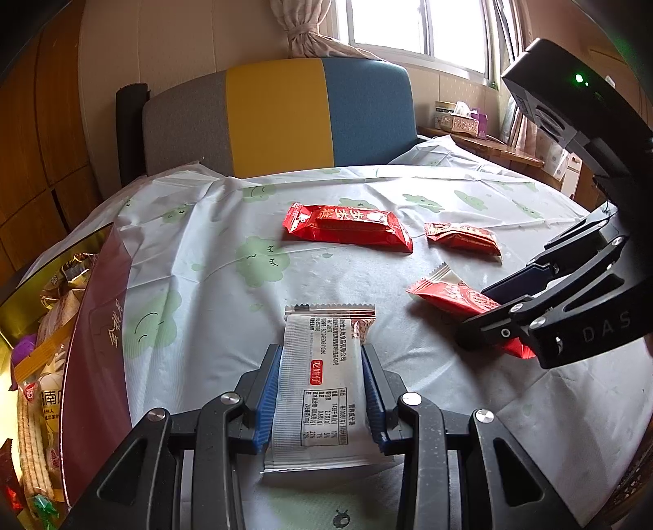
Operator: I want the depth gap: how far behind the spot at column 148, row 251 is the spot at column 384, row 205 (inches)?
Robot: 2in
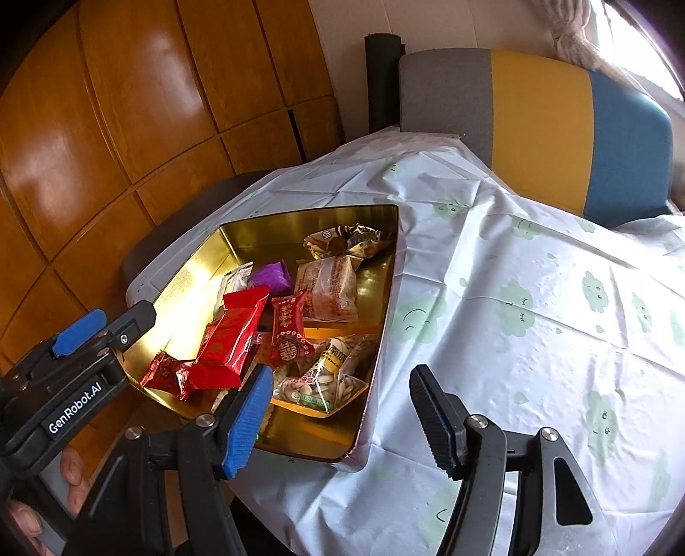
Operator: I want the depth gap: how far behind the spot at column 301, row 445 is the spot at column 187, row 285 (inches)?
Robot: 6in
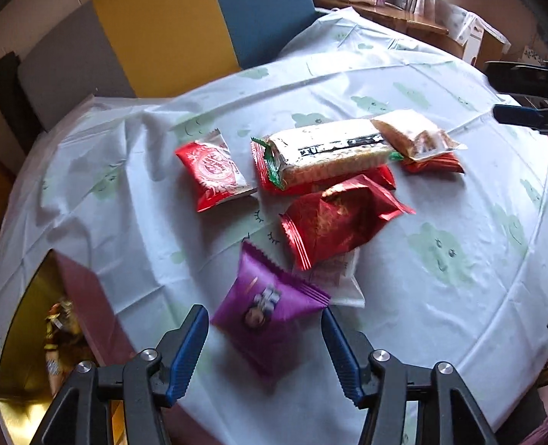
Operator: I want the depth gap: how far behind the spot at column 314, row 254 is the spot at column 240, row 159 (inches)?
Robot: 3in
